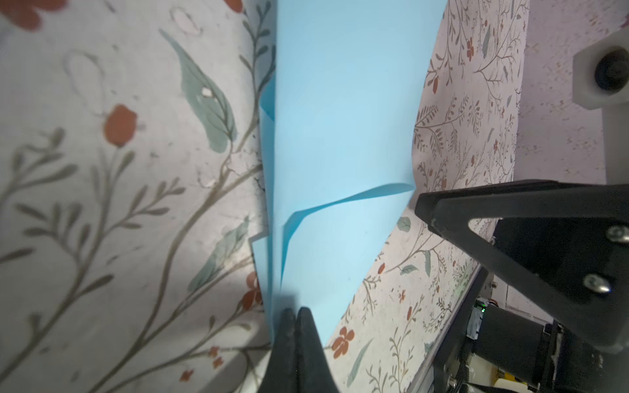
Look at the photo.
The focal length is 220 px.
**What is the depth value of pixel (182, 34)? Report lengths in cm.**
6.2cm

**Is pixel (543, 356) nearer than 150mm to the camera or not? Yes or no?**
no

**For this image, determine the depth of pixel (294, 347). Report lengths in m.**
0.071m

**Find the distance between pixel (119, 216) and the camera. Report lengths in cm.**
5.8cm

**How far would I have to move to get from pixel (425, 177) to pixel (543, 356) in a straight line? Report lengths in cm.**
24.0cm

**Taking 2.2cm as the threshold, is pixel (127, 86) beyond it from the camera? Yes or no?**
yes

